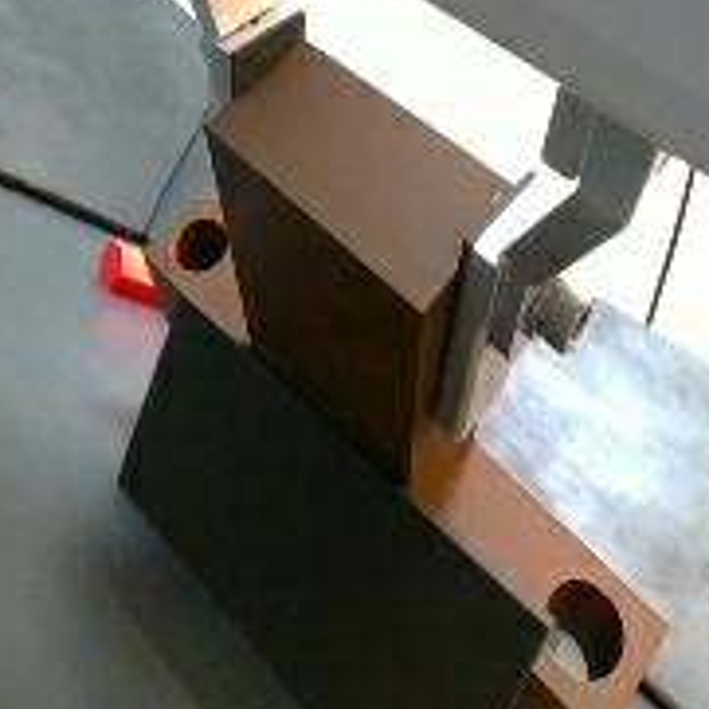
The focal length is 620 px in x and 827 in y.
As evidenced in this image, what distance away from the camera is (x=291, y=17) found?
0.476 feet

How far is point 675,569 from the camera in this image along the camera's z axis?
0.352 m

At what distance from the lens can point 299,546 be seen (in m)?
0.153

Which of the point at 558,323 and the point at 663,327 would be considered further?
the point at 663,327

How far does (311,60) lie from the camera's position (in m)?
0.144

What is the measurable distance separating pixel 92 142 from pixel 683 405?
44.9 cm

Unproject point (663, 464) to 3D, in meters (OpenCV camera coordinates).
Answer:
(0.194, 0.052, 0.393)

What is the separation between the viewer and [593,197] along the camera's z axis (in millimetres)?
94

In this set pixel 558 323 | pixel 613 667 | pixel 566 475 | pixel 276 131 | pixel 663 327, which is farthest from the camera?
pixel 663 327

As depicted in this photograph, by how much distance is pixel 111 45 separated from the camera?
50.3 centimetres

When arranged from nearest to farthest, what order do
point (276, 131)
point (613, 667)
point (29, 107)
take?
point (276, 131) < point (613, 667) < point (29, 107)

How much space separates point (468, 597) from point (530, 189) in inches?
2.57

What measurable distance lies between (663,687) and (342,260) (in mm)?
292

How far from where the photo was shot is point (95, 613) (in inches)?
5.18

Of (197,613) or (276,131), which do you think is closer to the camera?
(276,131)

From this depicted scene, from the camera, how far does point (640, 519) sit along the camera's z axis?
0.370 metres

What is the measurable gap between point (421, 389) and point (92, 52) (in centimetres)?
45.8

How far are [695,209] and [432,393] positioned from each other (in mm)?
506

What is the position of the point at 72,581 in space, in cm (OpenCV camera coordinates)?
(-6.5, 3.9, 13.5)

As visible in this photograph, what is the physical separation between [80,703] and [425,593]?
74 mm

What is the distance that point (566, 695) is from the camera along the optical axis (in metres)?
0.146

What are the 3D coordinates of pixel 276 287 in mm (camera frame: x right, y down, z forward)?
(-19, -12, 145)

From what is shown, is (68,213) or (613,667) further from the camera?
(68,213)
